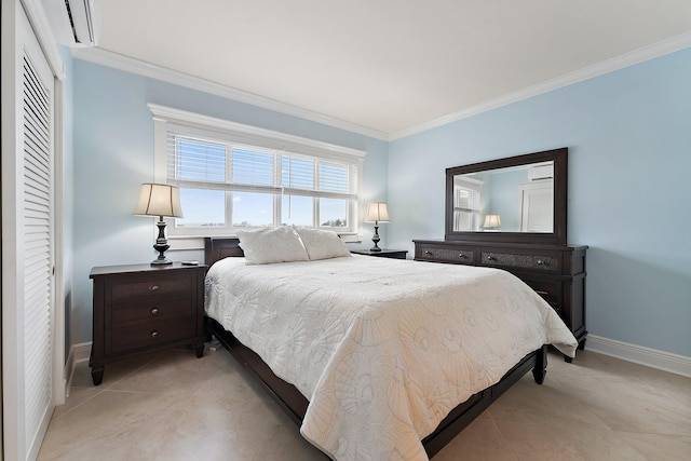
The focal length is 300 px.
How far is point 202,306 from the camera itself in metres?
2.48

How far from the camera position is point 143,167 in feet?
8.83

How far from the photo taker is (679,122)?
2.29 m

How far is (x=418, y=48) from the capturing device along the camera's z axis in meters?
2.39

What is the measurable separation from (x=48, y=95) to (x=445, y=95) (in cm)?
325

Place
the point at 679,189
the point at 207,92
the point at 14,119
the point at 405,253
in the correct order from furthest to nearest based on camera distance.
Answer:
the point at 405,253 → the point at 207,92 → the point at 679,189 → the point at 14,119

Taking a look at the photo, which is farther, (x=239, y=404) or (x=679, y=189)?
(x=679, y=189)

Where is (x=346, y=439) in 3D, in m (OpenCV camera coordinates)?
(0.00, 0.74, 1.05)

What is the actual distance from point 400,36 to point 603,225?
7.85 feet

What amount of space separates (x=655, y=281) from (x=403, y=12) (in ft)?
9.33

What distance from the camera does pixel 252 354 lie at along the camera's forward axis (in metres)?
1.89

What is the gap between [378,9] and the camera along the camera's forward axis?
1976 millimetres

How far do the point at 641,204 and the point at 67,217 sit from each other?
441cm

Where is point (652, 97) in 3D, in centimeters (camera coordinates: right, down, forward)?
(248, -107, 241)

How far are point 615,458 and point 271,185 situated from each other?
3.38 meters

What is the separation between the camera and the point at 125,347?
83.7 inches

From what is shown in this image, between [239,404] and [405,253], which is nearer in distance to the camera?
[239,404]

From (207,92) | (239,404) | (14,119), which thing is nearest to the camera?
(14,119)

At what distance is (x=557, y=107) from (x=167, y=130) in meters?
3.75

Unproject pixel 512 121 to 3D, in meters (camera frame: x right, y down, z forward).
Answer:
(1.82, -1.19, 3.27)

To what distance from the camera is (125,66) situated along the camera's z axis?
258cm

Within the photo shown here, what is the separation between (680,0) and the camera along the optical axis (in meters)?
1.88

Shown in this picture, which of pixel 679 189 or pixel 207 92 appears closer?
pixel 679 189
